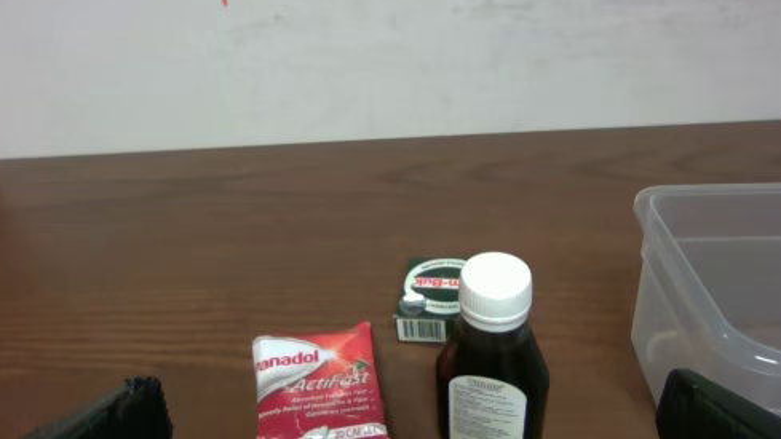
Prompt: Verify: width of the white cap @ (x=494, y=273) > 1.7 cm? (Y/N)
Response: Y

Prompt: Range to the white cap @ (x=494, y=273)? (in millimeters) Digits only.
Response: 214

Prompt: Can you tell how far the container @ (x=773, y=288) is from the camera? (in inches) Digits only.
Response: 12.4

